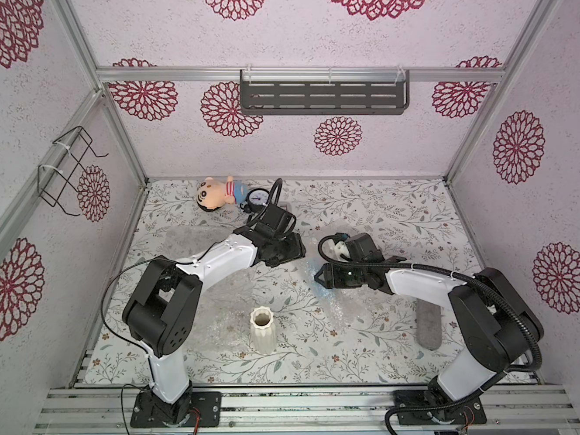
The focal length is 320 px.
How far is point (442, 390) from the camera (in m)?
0.654
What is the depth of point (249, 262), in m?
0.653
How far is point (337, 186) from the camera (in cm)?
122.9
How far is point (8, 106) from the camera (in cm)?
66.7
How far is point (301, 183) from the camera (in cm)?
123.4
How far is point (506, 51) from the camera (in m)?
0.914
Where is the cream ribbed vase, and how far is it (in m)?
(263, 337), 0.732 m
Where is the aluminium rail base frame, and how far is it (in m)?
(63, 409), 0.768 m
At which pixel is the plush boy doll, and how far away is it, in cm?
(211, 194), 108.9 cm
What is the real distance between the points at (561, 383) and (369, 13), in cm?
104.0
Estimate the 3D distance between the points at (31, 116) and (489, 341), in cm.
98.2
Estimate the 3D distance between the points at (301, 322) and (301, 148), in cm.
61.4
